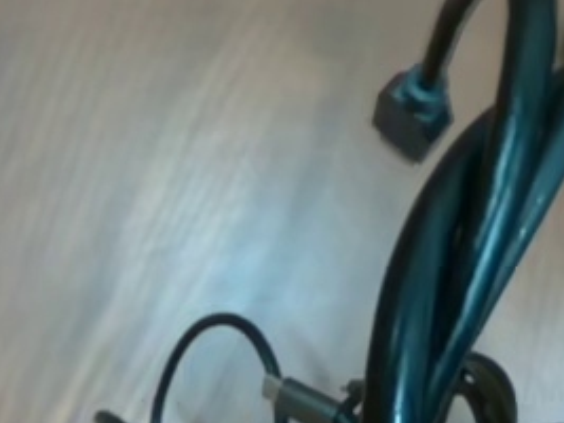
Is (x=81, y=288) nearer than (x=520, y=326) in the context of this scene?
No

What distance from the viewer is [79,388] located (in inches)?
14.76

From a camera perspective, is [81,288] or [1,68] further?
[1,68]

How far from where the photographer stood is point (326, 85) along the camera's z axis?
400mm

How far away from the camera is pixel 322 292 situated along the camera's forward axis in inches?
14.76

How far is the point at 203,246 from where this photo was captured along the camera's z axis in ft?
1.26

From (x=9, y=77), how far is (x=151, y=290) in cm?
14.7

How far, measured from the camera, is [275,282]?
0.38 meters

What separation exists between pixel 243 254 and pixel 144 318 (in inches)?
2.45

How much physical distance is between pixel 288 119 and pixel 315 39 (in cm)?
5.1

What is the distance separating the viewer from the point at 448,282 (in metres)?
0.08

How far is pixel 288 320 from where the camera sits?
1.225 ft

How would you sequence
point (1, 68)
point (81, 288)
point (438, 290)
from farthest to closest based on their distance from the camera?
point (1, 68)
point (81, 288)
point (438, 290)

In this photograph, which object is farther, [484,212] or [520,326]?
[520,326]

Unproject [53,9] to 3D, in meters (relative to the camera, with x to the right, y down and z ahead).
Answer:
(-0.129, -0.115, 0.422)

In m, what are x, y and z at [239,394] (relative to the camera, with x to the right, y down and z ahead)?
(-0.021, 0.097, 0.367)

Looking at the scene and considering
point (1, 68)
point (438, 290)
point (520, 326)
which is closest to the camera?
point (438, 290)

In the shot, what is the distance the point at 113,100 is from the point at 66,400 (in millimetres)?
166

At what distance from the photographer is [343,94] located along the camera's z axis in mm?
398

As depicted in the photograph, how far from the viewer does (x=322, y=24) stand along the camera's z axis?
1.338 feet

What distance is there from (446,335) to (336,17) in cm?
35.7

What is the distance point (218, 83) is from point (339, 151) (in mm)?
79

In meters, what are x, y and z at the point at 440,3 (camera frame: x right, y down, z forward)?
(0.095, -0.124, 0.405)
